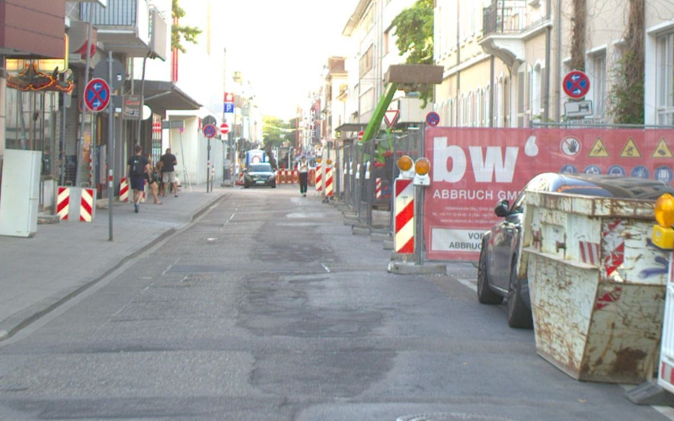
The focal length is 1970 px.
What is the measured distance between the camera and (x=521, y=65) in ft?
192

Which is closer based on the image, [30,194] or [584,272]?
[584,272]

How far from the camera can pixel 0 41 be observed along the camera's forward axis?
30.6 meters

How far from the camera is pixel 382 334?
16805 millimetres

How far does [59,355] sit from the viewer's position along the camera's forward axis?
15.0 m

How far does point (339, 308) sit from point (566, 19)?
98.7 ft

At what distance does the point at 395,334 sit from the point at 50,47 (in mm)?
16545

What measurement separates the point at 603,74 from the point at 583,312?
2820cm

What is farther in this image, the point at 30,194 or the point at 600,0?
the point at 600,0

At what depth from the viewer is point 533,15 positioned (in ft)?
183

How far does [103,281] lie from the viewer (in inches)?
947

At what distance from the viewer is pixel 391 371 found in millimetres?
13624

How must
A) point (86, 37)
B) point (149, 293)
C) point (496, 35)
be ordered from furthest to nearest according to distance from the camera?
point (496, 35), point (86, 37), point (149, 293)

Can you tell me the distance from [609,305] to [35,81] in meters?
28.0

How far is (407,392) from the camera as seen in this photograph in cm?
1243

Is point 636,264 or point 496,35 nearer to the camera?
point 636,264

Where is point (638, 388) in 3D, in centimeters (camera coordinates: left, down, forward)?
(-202, 119, 1326)

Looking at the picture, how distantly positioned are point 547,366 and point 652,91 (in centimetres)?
2310

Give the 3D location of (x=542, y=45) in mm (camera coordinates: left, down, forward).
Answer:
(-5562, -4436, 53322)

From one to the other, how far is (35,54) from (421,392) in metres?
22.9

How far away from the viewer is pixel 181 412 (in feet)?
37.3

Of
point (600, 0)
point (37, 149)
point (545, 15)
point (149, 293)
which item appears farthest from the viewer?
point (545, 15)

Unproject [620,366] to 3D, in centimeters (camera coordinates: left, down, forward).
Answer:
(-188, 103, 1313)
